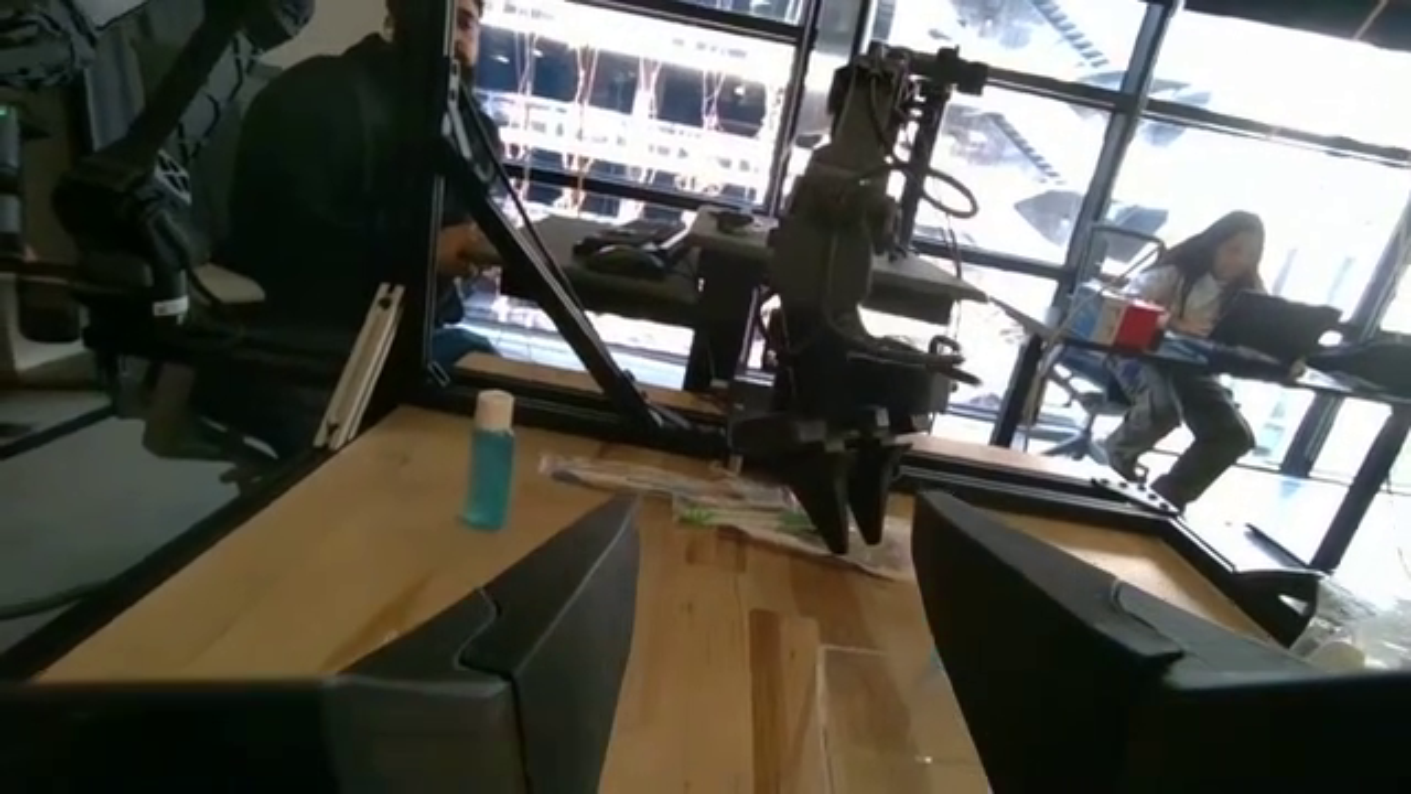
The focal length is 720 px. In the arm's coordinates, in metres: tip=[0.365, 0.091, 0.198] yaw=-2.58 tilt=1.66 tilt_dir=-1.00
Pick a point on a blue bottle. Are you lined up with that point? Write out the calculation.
Blue bottle: pixel (492, 437)
Spot straight below the gripper: below the picture
Gap right in the picture ~ -0.140 m
Gap up in the picture ~ 0.336 m
Picture right, in the arm's axes = (cos(yaw), sin(yaw)) = (cos(-2.58), sin(-2.58)) = (-0.846, -0.533)
Picture up, in the arm's axes = (-sin(yaw), cos(yaw)) = (0.533, -0.846)
Move = gap right * picture right + gap up * picture up = -0.140 * (-0.846, -0.533) + 0.336 * (0.533, -0.846) = (0.298, -0.210) m
Target = tip + move = (0.365, 0.091) + (0.298, -0.210) = (0.663, -0.119) m
Distance to move = sqrt(0.298**2 + (-0.210)**2) = 0.365 m
Lined up (within 0.02 m)? 0.365 >= 0.02, so no
